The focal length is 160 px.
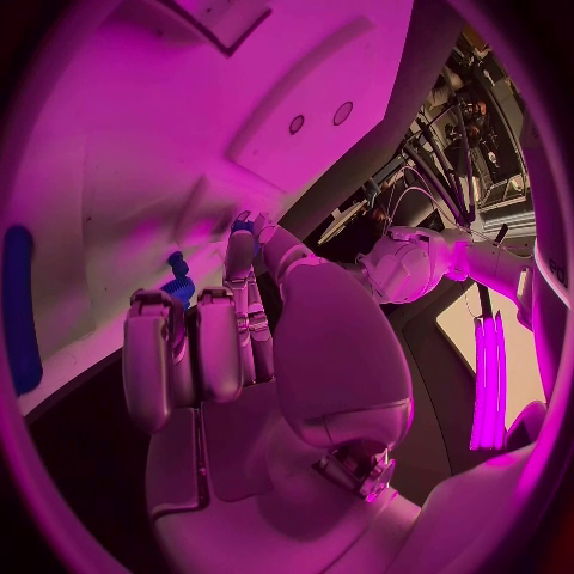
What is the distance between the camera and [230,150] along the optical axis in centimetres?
8.1

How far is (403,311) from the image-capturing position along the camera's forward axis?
2.443m

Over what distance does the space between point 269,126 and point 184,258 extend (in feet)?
0.385

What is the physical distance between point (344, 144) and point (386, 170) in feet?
3.895

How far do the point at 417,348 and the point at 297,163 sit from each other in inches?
97.57

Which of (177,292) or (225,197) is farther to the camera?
(177,292)

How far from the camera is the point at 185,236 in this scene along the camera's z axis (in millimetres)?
103

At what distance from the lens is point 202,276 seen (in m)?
0.199

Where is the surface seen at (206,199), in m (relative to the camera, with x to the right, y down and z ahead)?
(-0.049, -0.046, 0.092)

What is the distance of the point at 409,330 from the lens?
2.013m

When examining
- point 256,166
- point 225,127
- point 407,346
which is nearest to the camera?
point 225,127

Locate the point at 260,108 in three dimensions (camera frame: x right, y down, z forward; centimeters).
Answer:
(-1.3, -8.0, 6.8)

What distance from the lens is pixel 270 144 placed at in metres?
0.089

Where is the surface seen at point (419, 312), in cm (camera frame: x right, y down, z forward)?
(224.7, 33.4, 208.7)

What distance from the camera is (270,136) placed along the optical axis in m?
0.084

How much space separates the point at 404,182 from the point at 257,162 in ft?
4.680

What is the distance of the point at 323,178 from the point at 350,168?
0.091 metres

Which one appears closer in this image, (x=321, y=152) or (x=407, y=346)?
(x=321, y=152)

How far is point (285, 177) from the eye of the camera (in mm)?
135

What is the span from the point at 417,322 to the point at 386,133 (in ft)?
8.823

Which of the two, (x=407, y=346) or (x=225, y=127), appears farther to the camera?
(x=407, y=346)

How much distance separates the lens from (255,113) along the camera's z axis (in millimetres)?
70

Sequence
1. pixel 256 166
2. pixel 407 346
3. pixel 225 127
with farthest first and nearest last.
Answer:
pixel 407 346 → pixel 256 166 → pixel 225 127
